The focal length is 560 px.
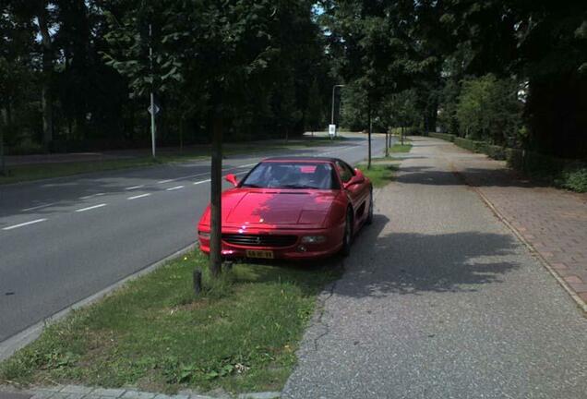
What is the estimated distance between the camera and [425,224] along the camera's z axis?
10.1 metres

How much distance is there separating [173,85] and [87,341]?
225cm

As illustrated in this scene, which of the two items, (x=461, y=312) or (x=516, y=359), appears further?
(x=461, y=312)

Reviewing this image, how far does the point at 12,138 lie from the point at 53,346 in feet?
116

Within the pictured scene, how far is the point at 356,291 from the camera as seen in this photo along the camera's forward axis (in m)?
5.86

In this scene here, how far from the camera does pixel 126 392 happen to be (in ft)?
11.9

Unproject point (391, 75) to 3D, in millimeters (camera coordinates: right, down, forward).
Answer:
(3252, -4106, 18625)

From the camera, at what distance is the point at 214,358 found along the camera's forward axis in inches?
157

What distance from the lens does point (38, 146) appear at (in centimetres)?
3559

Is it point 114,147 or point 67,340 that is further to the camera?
point 114,147

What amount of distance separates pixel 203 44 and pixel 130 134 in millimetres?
43011

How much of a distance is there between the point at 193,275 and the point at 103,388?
185 cm

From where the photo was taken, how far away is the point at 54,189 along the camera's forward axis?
672 inches

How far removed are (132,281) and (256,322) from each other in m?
2.20

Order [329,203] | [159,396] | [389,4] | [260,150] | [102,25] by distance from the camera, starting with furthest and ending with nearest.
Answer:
1. [260,150]
2. [102,25]
3. [389,4]
4. [329,203]
5. [159,396]

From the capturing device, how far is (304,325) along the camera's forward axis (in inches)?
188

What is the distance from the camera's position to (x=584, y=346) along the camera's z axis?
4371 mm

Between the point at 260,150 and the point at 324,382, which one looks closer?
the point at 324,382

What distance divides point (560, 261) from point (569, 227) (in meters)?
2.74

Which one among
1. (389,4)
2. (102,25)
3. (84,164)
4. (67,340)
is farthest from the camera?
(102,25)

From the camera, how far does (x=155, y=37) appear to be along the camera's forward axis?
4.92m

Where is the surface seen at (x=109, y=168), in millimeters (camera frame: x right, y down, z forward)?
(-8063, -1354, 24656)

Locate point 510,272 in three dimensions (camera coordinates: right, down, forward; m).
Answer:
(2.57, 0.87, 6.67)
